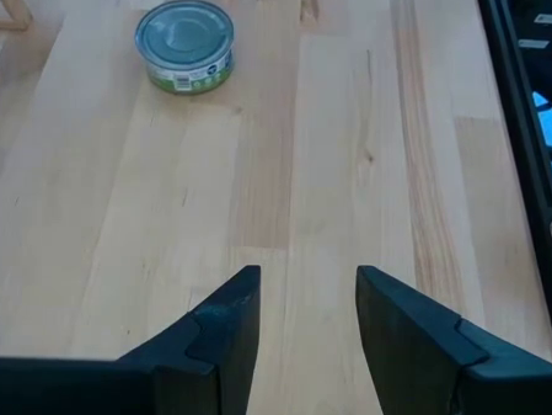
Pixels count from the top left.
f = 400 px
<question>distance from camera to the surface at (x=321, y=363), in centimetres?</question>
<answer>26.0</answer>
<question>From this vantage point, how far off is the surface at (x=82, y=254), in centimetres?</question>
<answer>28.2</answer>
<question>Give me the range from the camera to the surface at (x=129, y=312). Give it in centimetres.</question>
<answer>26.6</answer>
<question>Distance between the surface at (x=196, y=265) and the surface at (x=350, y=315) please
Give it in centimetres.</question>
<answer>11.4</answer>
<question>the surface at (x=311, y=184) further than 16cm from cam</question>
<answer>Yes.</answer>
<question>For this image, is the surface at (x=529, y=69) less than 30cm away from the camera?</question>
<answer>No.</answer>
